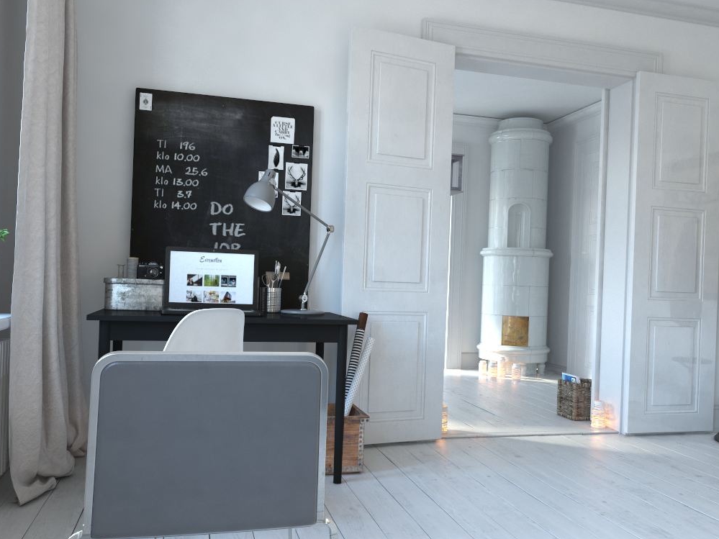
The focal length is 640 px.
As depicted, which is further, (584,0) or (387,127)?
(584,0)

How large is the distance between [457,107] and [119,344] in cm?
474

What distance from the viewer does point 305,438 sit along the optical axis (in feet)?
4.05

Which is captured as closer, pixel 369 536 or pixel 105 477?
pixel 105 477

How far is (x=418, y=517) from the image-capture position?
253 cm

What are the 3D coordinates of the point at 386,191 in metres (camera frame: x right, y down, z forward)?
(0.15, -0.44, 3.62)

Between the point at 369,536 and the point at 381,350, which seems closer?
the point at 369,536

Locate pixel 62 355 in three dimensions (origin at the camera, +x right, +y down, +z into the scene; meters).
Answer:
(-1.34, 0.39, 2.87)

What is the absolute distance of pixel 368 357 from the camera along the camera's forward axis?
10.9 ft

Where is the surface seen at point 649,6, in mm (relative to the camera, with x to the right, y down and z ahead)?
(1873, -1696, 4155)

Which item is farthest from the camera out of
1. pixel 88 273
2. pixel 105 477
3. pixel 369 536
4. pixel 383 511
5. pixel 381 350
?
pixel 381 350

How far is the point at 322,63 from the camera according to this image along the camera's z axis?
367cm

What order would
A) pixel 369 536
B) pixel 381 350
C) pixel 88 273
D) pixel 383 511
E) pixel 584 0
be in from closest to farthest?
1. pixel 369 536
2. pixel 383 511
3. pixel 88 273
4. pixel 381 350
5. pixel 584 0

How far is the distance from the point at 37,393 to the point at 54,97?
48.0 inches

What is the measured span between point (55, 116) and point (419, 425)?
96.7 inches

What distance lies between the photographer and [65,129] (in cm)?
303

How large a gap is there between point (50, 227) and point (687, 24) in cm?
412

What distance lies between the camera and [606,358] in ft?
14.2

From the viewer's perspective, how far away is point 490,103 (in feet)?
21.6

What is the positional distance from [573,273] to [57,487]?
5.45 m

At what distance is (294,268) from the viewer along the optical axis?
3.56 meters

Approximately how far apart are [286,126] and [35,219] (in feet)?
4.83

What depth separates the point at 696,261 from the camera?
4.22 m
